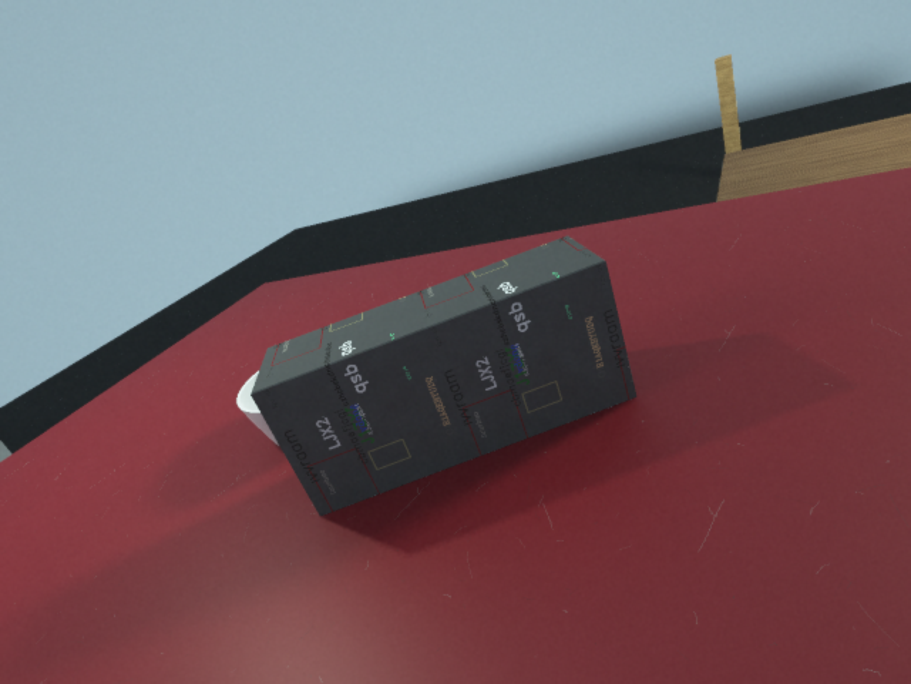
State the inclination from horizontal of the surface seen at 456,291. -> 0 degrees
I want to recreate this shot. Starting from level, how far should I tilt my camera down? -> 25 degrees
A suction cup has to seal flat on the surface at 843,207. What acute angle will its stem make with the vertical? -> 0 degrees
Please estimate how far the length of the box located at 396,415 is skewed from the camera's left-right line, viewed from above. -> 9 degrees
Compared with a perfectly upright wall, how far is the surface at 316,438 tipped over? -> 0 degrees
